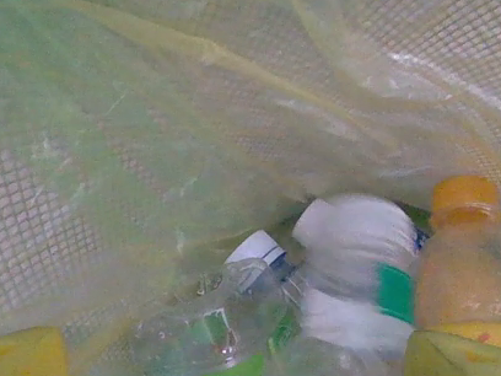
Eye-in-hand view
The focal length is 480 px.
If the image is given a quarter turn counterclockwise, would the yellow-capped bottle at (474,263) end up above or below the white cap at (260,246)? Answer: Above
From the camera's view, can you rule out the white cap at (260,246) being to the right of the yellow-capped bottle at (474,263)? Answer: Yes
